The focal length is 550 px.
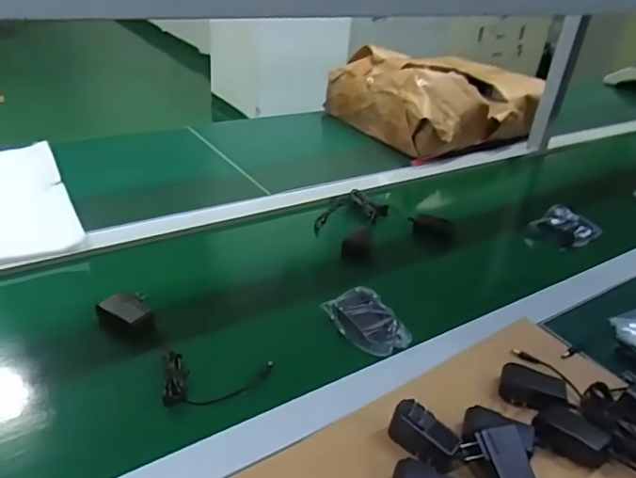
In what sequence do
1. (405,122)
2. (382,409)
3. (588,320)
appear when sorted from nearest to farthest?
(382,409)
(588,320)
(405,122)

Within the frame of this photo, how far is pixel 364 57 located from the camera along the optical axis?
1.469 meters

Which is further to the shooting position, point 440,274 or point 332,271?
point 440,274

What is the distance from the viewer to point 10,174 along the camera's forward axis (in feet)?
3.230

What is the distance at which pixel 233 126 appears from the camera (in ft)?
5.412

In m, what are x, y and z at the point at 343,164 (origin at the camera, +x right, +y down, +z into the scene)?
(0.069, -0.199, 1.467)

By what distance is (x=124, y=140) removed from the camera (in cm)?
119.8

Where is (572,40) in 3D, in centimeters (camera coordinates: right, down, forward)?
(58.9, -45.9, 127.9)

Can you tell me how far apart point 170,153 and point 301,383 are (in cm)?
67.4

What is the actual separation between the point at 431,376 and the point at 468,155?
0.790 meters

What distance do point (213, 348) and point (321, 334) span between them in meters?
0.160

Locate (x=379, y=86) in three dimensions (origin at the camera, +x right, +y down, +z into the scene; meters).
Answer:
(0.151, -0.375, 1.353)

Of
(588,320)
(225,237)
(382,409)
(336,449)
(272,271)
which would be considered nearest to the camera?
(336,449)

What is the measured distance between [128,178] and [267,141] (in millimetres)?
512

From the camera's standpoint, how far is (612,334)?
759 millimetres

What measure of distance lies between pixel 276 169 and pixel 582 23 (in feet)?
2.827

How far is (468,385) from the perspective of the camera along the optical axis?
676 millimetres

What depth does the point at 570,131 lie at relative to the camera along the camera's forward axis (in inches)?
90.37

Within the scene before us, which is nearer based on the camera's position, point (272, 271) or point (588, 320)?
point (588, 320)

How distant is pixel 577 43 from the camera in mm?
1280

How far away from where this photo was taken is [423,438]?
55.4 cm

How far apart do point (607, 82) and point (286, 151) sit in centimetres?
138.7

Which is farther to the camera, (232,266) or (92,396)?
(232,266)
